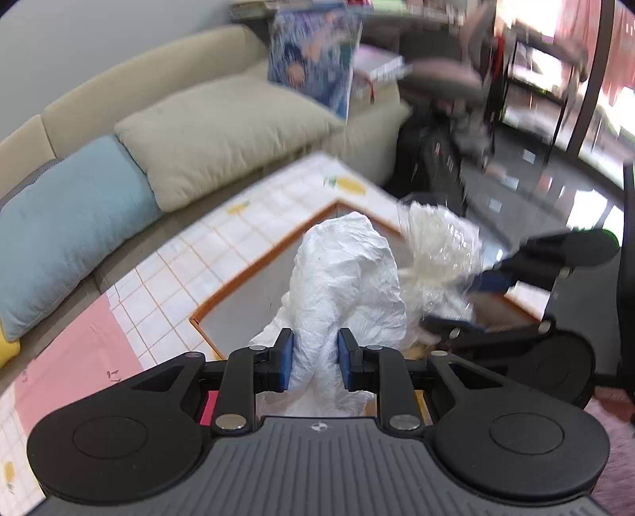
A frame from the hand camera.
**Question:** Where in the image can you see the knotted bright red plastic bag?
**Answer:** I'd need a view that shows the knotted bright red plastic bag, and this one doesn't.

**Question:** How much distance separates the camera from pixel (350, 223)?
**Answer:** 16.0 cm

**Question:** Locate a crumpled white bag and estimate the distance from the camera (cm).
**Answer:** (345, 278), 13.9 cm

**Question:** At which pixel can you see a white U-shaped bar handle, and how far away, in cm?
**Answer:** I can't answer that: there isn't a white U-shaped bar handle in the photo.

